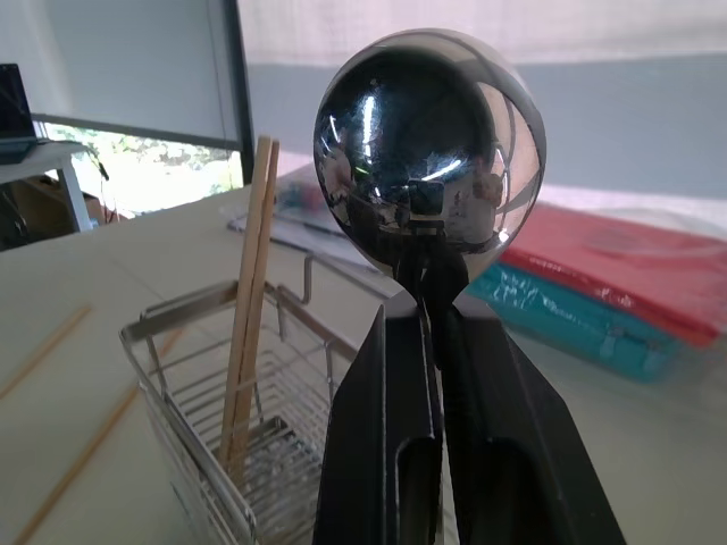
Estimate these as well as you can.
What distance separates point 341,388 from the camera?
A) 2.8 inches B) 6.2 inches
A)
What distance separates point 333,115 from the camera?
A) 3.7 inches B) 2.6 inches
A)
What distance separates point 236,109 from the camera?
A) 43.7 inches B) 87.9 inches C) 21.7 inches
A)
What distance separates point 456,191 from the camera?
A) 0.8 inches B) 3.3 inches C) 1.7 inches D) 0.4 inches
B)
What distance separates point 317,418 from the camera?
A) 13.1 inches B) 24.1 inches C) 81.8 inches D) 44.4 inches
A)
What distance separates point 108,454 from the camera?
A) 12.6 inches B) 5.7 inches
A)
